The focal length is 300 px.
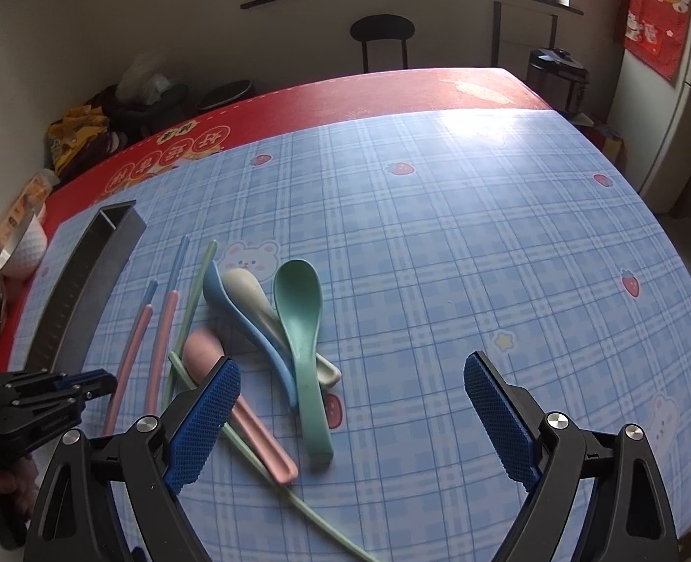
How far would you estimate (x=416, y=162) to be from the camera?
31.5cm

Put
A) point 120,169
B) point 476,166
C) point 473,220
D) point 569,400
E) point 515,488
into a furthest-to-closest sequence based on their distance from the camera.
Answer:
point 120,169 > point 476,166 > point 473,220 > point 569,400 > point 515,488

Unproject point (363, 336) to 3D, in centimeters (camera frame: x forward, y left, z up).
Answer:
(21.6, -1.2, -3.9)

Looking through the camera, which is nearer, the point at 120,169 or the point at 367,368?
the point at 367,368

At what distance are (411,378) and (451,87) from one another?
48.6cm

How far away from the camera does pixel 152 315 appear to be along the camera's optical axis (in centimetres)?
25.5

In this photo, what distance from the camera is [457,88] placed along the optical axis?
0.42 meters

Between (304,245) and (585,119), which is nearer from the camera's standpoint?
(304,245)

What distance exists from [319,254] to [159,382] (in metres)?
0.18

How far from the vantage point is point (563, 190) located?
26.6 cm

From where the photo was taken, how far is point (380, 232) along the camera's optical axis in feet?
0.88

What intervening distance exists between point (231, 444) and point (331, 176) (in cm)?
27.5

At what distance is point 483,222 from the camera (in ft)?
0.84

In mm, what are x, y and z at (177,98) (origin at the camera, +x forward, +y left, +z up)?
(870, 635, 688)

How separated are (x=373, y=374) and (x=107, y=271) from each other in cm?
31.1

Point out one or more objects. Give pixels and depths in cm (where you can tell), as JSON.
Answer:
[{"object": "stool", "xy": [382, 31], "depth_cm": 85.7}, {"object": "fridge", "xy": [671, 115]}]

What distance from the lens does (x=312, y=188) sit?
0.31 metres

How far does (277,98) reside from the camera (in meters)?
0.49
